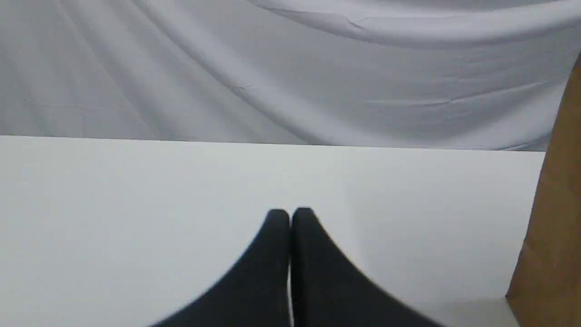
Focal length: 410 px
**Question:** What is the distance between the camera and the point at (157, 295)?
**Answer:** About 373 millimeters

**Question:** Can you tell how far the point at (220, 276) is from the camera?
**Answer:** About 400 millimeters

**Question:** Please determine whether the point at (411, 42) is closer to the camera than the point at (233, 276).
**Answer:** No

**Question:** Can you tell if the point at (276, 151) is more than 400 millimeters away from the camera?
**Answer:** Yes

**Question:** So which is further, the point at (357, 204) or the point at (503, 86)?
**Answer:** The point at (503, 86)

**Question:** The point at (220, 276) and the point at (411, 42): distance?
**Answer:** About 840 millimeters

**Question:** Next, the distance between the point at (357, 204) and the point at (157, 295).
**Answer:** About 265 millimeters

